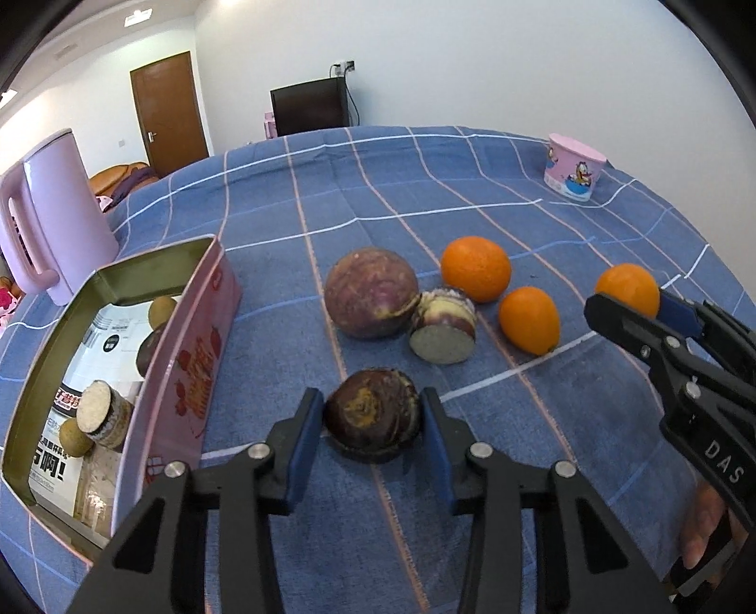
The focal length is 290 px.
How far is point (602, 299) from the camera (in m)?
0.096
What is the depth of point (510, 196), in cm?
30.5
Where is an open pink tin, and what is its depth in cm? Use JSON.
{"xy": [184, 373], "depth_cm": 11.5}
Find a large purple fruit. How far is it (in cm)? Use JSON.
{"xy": [371, 293], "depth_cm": 13.3}
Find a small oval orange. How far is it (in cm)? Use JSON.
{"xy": [530, 320], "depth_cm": 13.5}
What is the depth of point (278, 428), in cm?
8.9
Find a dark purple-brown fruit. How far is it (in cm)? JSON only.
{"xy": [372, 412], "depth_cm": 10.4}
